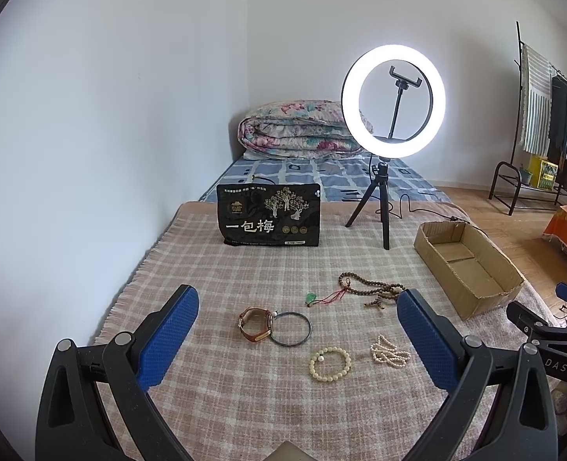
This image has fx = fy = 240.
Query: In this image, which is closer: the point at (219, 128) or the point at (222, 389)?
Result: point at (222, 389)
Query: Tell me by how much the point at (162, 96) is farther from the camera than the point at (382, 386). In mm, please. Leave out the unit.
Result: 276
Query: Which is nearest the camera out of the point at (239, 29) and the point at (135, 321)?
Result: point at (135, 321)
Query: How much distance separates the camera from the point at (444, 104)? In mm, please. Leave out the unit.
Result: 402
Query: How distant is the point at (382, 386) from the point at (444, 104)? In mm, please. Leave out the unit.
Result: 569
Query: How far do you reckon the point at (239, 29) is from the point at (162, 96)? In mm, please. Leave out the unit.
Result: 1051
